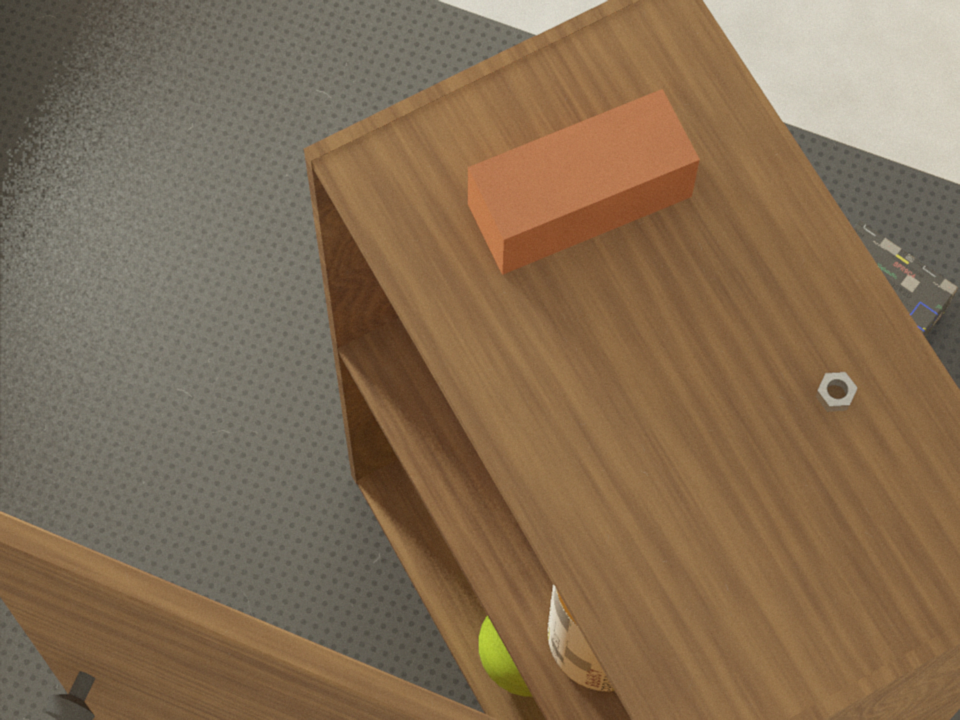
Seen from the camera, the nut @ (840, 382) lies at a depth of 112 cm.
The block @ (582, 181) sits 112 cm from the camera.
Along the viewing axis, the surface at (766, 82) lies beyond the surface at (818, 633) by 144 cm.
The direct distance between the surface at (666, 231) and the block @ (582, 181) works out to 6 cm.
